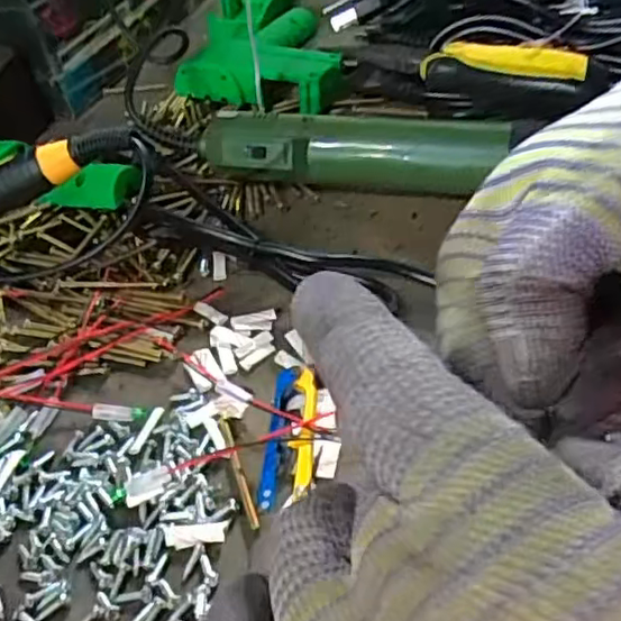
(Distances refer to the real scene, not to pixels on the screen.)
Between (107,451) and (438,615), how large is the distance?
0.23 meters

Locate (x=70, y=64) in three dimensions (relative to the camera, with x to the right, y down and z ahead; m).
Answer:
(-0.181, -0.185, 0.507)

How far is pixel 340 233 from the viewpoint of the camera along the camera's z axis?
398mm

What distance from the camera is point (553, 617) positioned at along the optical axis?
0.09 m

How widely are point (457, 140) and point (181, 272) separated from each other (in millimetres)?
168

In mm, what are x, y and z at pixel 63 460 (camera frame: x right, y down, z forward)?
(-110, 67, 303)

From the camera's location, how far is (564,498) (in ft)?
0.33

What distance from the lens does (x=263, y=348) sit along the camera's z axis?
0.33 m

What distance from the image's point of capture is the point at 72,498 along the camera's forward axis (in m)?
0.29

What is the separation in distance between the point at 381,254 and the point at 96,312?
0.16 meters

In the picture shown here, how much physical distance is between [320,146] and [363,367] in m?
0.28

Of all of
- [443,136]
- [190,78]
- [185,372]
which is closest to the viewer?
[185,372]

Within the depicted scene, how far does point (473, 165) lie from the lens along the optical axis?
15.10 inches

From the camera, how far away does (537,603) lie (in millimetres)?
91

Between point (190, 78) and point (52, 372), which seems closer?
point (52, 372)

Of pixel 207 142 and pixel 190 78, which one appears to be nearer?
pixel 207 142

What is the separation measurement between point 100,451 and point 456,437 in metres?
0.23

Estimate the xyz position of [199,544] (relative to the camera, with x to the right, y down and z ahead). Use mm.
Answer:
(-43, 90, 265)

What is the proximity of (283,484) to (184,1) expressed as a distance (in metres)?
0.53

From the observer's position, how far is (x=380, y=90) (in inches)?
18.54

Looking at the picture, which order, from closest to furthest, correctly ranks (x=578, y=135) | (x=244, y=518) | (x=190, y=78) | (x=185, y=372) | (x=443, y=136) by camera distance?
1. (x=578, y=135)
2. (x=244, y=518)
3. (x=185, y=372)
4. (x=443, y=136)
5. (x=190, y=78)

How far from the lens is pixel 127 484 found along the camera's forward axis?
0.29m

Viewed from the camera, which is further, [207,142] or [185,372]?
[207,142]
